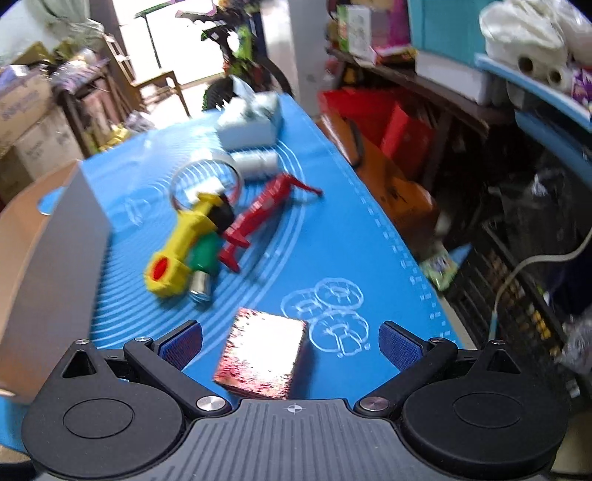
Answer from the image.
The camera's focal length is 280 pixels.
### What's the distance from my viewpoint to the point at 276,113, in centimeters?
43.5 centimeters.

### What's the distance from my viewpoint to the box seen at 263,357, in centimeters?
17.4 centimeters.

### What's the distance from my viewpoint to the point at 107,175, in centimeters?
45.6 centimeters.

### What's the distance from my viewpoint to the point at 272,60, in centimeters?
154.2 centimeters.

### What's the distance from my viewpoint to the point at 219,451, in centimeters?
4.2 centimeters.

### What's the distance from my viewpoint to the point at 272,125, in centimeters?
39.4 centimeters.

